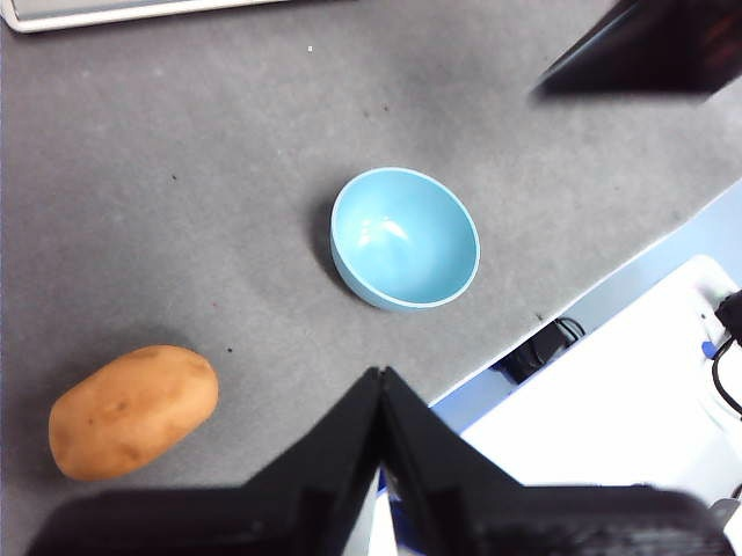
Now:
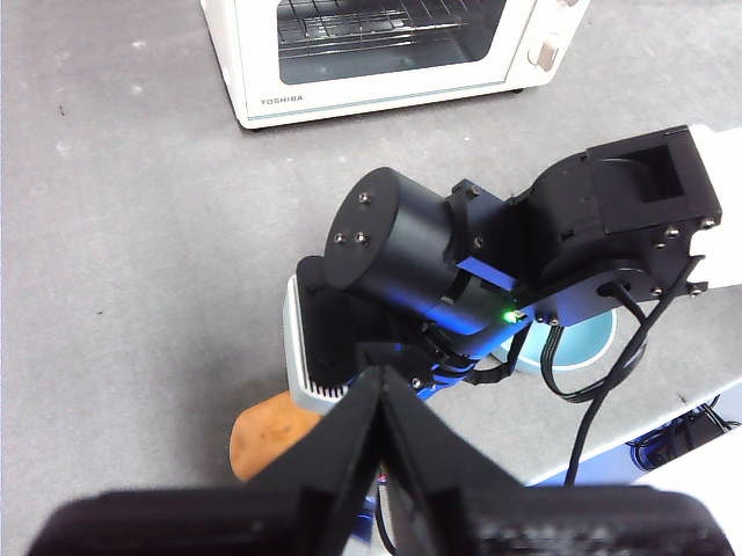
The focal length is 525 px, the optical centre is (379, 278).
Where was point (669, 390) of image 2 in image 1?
[527, 310]
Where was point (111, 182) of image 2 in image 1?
out of view
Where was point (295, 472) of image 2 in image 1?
on the gripper
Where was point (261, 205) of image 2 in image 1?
[53, 135]
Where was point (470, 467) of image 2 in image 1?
on the gripper
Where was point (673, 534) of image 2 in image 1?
on the gripper
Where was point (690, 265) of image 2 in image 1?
moved
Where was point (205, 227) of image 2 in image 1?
out of view
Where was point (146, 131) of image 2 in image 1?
out of view
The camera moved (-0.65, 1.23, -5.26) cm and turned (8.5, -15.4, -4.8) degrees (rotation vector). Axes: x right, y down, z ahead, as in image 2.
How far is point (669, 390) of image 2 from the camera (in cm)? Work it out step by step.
Match in image 1: (527, 310)
Lens distortion: small
With the camera's turn undone = (527, 310) rotated by (-8.5, 15.4, 4.8) degrees = (695, 420)
Disparity in y = 420 − 390 = 30 px
Pixels from centre = 420 − 278 = 142 px
Depth = (focal length × move down − pixels from centre × move ahead) / disparity = (525 × 1.23 − 142 × (-5.26)) / 30 = (645.75 − (-746.92)) / 30 = 1392.67 / 30 = 46.4 cm
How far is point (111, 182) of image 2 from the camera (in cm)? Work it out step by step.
Match in image 1: out of view, so can't triangulate
Depth by eye ≈ 49.6 cm
